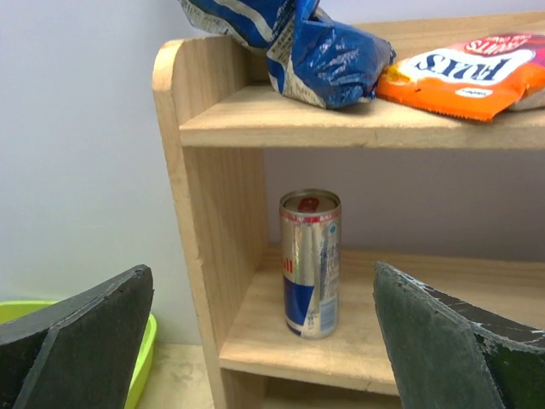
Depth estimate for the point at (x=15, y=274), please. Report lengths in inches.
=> Maybe 24.4 inches.
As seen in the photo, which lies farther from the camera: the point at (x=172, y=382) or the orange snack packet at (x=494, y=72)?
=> Looks like the point at (x=172, y=382).
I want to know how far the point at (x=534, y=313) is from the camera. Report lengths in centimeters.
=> Roughly 36.0 centimeters.
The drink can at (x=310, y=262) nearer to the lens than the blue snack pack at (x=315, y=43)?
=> no
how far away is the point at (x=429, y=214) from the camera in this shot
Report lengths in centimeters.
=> 45.7 centimeters, roughly.
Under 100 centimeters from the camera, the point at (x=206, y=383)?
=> yes
